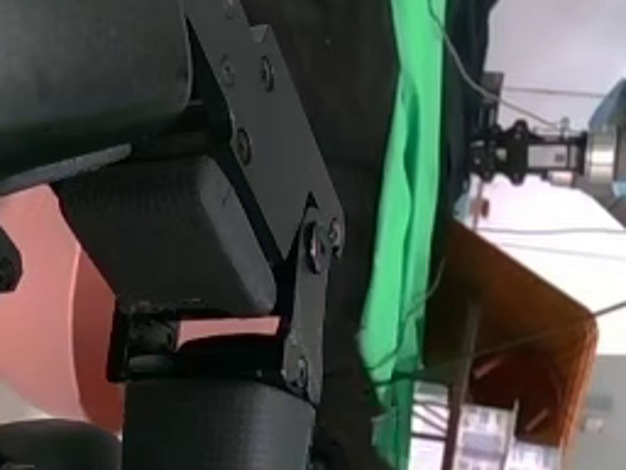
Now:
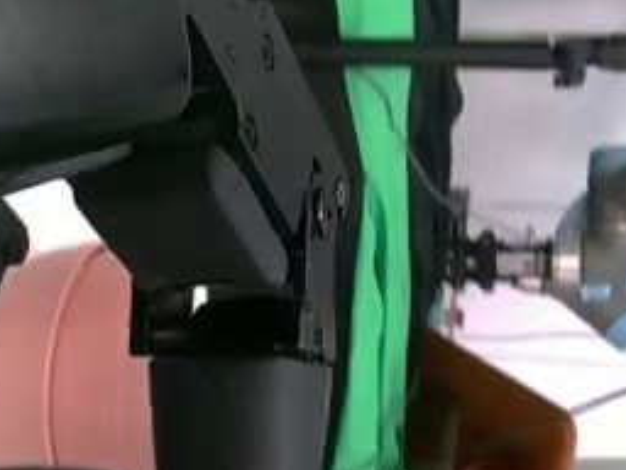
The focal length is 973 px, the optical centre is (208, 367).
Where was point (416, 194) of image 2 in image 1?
[450, 82]
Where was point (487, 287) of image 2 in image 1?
[516, 179]
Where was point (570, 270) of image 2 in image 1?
[604, 165]
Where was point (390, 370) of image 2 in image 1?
[414, 263]
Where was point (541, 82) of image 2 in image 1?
out of view
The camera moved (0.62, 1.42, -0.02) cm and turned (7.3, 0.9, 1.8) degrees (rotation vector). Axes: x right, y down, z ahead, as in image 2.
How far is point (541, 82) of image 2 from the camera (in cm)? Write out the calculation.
Match in image 1: out of view, so can't triangulate
Estimated depth ~ 194.9 cm
